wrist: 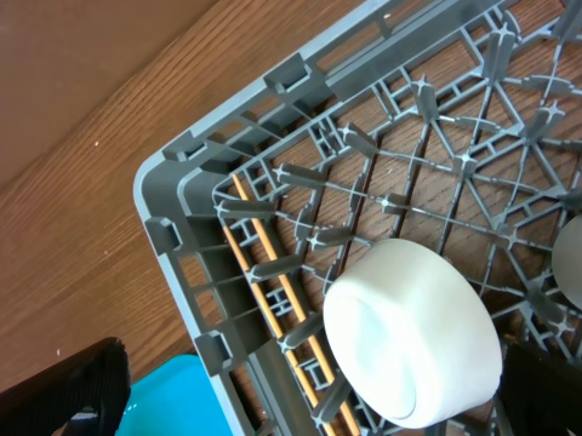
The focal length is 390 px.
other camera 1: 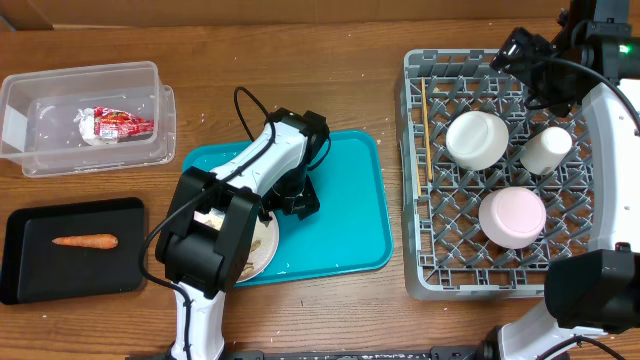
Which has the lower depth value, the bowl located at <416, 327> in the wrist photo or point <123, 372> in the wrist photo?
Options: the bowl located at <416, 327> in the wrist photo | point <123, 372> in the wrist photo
point <123, 372> in the wrist photo
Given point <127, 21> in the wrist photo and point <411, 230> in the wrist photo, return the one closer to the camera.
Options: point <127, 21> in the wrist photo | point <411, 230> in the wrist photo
point <411, 230> in the wrist photo
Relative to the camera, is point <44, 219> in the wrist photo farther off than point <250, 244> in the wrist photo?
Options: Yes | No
Yes
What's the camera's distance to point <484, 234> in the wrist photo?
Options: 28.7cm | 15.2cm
28.7cm
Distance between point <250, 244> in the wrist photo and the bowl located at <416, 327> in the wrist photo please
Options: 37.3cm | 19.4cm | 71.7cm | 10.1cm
19.4cm
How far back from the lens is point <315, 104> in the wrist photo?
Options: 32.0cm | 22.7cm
32.0cm
